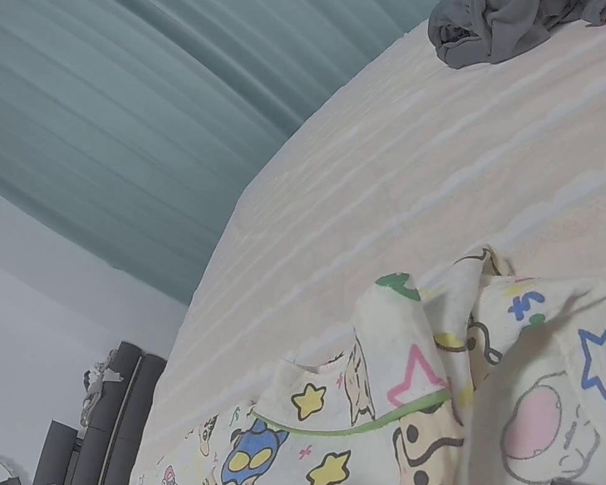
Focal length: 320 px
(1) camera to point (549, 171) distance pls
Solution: Roughly 14.3 centimeters
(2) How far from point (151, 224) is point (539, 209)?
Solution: Roughly 221.3 centimeters
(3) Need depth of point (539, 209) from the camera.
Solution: Roughly 13.2 centimeters
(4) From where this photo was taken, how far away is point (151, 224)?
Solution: Roughly 206.3 centimeters
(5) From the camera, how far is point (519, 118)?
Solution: Roughly 19.6 centimeters
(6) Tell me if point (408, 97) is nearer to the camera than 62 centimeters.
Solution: Yes
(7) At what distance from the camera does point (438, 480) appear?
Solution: Roughly 6.1 centimeters
